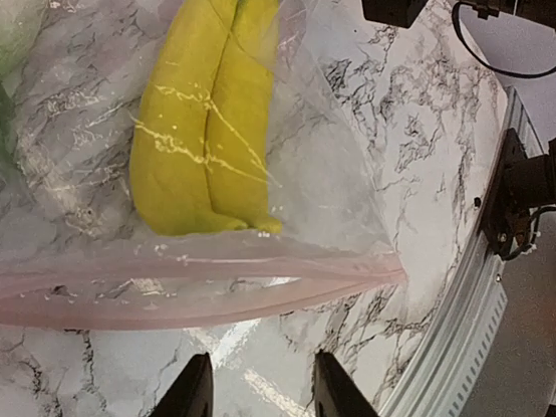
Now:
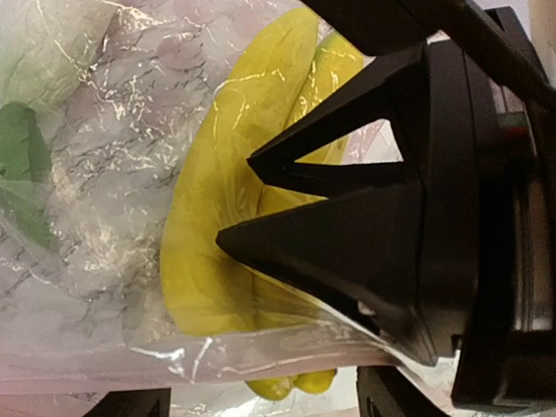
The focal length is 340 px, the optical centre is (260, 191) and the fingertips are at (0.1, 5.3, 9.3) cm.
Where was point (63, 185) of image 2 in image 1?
[27, 130]
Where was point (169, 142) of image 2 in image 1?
[112, 81]
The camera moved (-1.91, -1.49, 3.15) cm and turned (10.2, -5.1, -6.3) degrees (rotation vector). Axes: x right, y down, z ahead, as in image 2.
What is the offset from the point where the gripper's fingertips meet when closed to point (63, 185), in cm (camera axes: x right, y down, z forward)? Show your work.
In image 1: (27, 130)
Lens distortion: too large to triangulate
Depth by eye: about 13.8 cm
Right of the camera: about -9.0 cm
Down from the camera: about -0.3 cm
Offset = (right, down, depth) - fingertips = (-9.0, -0.3, 13.8) - (0.1, 5.3, 9.3) = (-9.1, -5.6, 4.5) cm
Between the fingers? no
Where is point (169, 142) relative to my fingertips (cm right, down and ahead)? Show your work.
In image 1: (112, 81)
Lens distortion: too large to triangulate
Depth by eye: about 16.5 cm
Right of the camera: about -4.6 cm
Down from the camera: about -2.5 cm
Offset = (right, down, depth) - fingertips = (-4.6, -2.5, 16.5) - (0.1, 5.3, 9.3) = (-4.7, -7.8, 7.2) cm
Between the fingers? no
